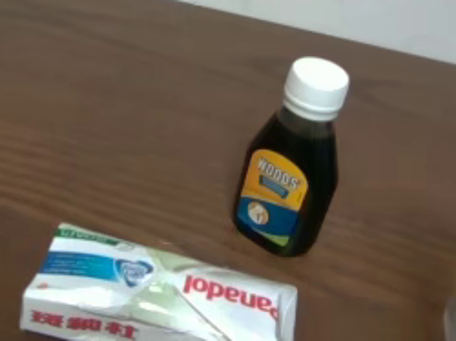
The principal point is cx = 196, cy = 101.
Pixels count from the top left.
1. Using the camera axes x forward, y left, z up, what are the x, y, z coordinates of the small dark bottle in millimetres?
(314, -48, -42)
